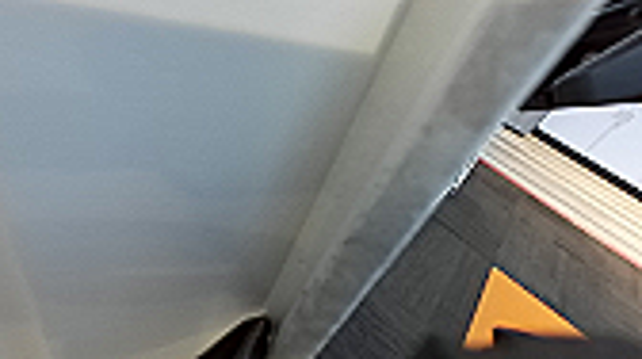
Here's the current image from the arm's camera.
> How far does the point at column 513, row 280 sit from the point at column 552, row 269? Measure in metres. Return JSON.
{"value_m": 0.28}
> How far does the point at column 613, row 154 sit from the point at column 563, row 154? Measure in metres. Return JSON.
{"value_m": 0.27}
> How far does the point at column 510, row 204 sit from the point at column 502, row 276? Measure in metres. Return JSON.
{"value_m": 0.61}
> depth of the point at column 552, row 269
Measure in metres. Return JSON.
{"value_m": 1.68}
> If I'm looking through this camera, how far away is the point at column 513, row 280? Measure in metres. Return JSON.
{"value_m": 1.56}
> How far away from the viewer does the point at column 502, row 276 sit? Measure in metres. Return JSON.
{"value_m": 1.56}
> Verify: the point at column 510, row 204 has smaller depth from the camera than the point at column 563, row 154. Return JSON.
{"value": true}
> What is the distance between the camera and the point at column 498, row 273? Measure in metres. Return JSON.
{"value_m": 1.57}
